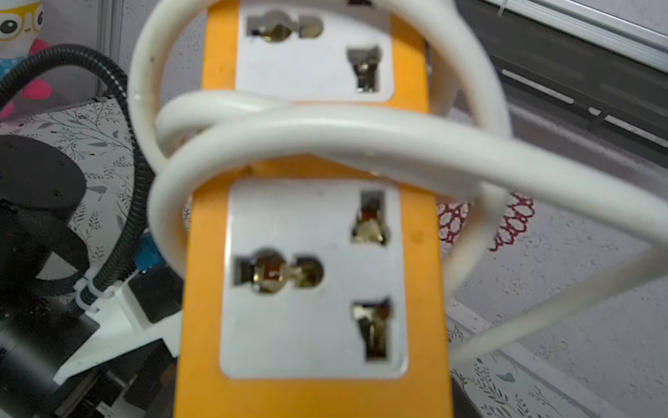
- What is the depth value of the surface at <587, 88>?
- 439 millimeters.
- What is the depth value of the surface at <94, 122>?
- 755 millimeters.
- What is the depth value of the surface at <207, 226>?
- 78 millimeters.
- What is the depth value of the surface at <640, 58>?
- 446 millimeters.
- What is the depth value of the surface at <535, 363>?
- 666 millimeters.
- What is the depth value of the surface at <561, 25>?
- 465 millimeters.
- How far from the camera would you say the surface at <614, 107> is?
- 391 millimeters.
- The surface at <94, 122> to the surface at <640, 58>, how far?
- 825 millimeters.
